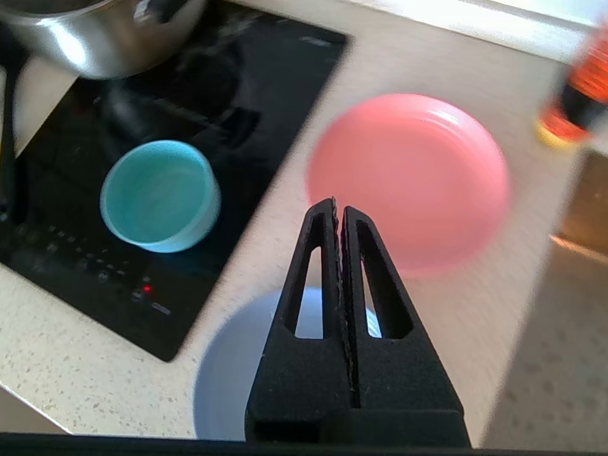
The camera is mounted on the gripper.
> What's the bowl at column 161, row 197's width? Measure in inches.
Best guess: 4.9 inches.
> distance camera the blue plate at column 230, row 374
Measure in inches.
It's 15.6 inches away.
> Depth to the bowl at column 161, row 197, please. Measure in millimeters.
The depth is 464 millimeters.
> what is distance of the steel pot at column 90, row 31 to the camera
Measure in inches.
It's about 16.9 inches away.
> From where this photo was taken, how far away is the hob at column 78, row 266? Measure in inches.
It's roughly 18.2 inches from the lens.
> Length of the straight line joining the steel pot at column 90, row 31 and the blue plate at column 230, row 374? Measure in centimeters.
Close to 38.6 centimeters.
